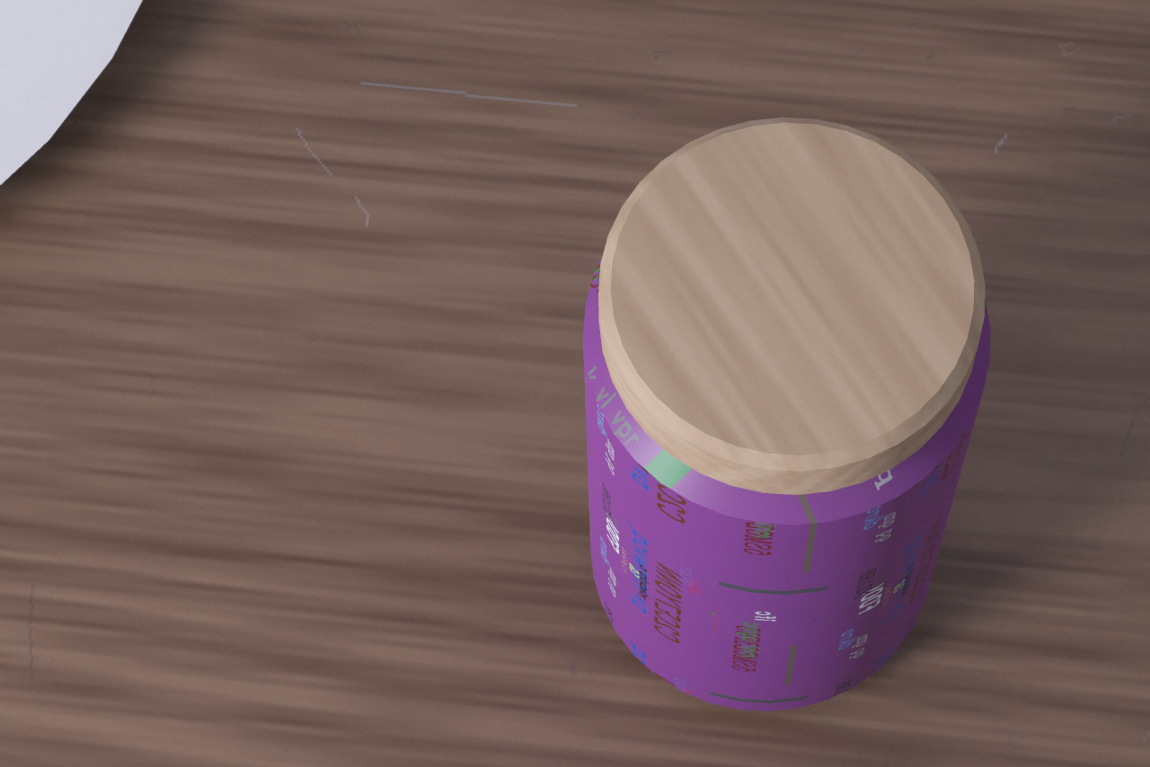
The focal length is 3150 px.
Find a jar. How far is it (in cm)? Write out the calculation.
Pixel: (778, 408)
Endpoints: (586, 414), (976, 414)
Size in pixels = 976 - 586 = 390 px
Real size ≈ 6.7 cm
Depth = focal length * real size / size in pixels = 3150 * 6.7 / 390 = 54.1 cm
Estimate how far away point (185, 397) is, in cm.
65.7
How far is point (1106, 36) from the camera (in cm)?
68.5
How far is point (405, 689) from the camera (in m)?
0.632
